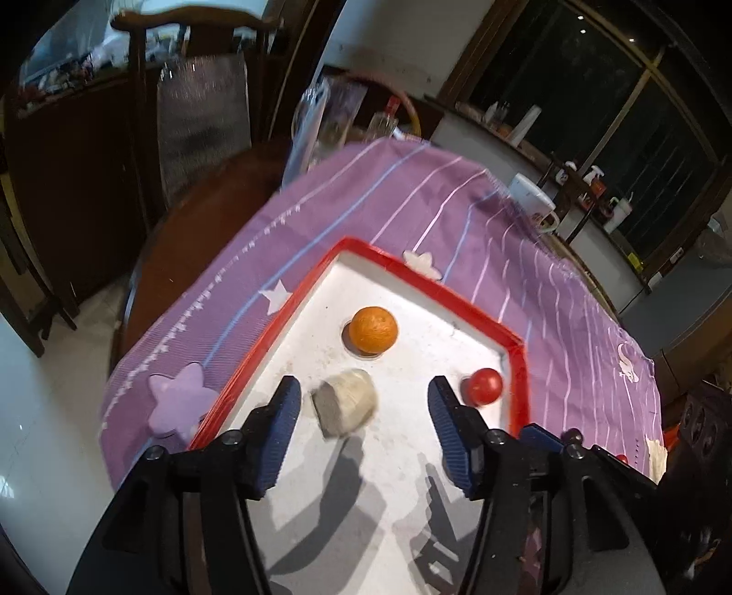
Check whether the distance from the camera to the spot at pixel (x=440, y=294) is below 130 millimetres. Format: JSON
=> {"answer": false}
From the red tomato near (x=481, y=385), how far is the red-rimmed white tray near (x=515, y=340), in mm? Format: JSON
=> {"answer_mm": 76}
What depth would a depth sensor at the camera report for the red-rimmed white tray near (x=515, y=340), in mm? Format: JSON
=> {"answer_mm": 245}
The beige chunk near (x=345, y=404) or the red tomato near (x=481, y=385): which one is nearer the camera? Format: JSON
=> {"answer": "beige chunk"}
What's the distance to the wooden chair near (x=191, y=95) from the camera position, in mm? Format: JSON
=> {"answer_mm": 313}
